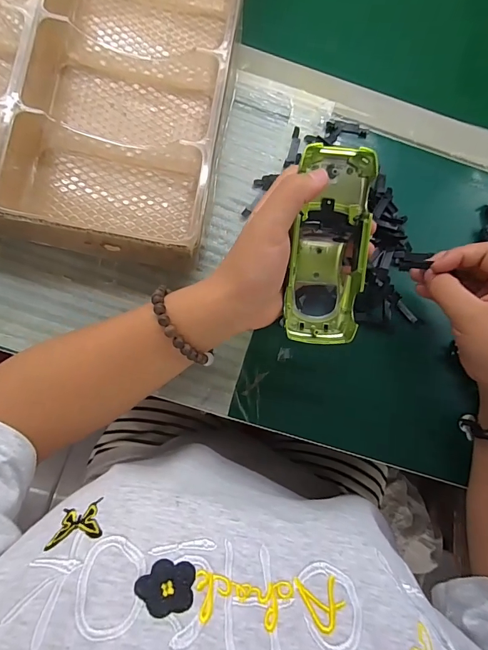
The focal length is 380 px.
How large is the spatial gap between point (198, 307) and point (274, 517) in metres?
0.141

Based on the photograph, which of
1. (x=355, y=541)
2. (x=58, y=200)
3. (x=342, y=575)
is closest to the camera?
(x=342, y=575)

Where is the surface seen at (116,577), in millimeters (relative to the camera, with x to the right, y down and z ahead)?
(-60, 119, 179)

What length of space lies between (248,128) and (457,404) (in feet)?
1.039

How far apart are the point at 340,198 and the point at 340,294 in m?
0.069

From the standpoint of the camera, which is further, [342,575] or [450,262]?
[450,262]

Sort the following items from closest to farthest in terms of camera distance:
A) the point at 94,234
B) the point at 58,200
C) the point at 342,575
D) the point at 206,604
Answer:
the point at 206,604 < the point at 342,575 < the point at 94,234 < the point at 58,200

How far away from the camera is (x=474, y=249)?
0.910 ft

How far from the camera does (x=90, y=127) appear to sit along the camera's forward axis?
331mm

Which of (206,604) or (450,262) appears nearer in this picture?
(206,604)

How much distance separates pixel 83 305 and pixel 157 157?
145 millimetres

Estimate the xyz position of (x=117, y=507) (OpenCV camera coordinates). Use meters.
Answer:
(-0.071, 0.103, 0.214)

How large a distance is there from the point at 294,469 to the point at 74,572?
31.8 centimetres

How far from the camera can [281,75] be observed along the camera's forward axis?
366mm

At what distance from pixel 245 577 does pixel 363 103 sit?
40.4cm

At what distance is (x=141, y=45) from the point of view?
34.6cm

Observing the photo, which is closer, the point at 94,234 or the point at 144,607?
the point at 144,607

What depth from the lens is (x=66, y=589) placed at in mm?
169

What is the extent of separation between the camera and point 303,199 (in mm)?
224

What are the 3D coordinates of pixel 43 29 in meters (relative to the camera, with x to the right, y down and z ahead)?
(-0.173, -0.256, 0.327)

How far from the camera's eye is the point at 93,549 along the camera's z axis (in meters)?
0.186

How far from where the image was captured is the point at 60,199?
0.316 m

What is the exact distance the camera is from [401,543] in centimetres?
59.6
